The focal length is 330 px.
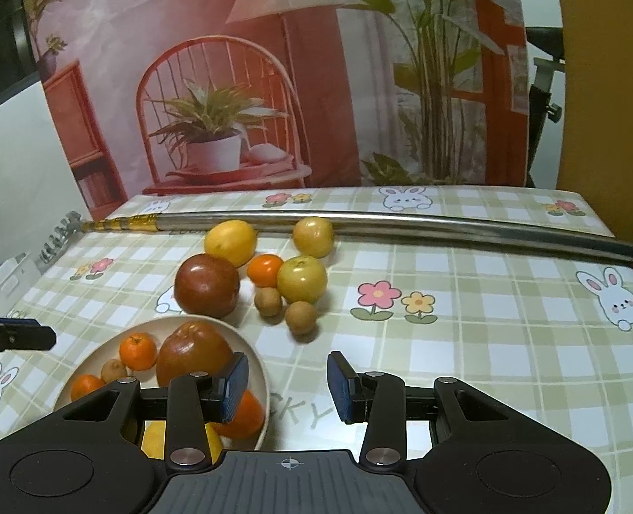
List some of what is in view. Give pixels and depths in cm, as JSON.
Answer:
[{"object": "plate", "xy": [257, 362], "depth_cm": 23.4}, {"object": "pole", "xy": [435, 228], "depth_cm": 36.1}, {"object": "worktop", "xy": [480, 326], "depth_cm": 26.1}, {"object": "kiwi", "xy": [113, 370], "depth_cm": 23.4}, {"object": "apple", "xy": [192, 353], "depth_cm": 20.7}]

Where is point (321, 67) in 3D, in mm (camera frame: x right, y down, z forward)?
(17, -392, 611)

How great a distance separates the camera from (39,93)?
2.885 feet

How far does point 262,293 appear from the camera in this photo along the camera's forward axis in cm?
30.6

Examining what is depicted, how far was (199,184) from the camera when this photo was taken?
0.814 metres

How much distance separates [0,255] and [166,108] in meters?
1.227

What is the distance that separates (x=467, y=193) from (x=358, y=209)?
0.176m

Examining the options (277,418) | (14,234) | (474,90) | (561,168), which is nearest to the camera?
(277,418)

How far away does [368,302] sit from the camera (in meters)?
0.311

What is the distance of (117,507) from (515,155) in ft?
2.634

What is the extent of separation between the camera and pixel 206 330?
0.742ft

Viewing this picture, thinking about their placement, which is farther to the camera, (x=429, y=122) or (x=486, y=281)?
(x=429, y=122)

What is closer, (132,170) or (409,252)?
(409,252)

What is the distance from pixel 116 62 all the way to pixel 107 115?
15.7cm

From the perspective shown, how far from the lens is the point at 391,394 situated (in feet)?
0.272

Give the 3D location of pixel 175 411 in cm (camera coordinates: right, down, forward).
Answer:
(-3.4, 3.7, 6.9)

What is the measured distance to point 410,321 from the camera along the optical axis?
0.924 ft

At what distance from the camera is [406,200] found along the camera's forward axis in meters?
0.477
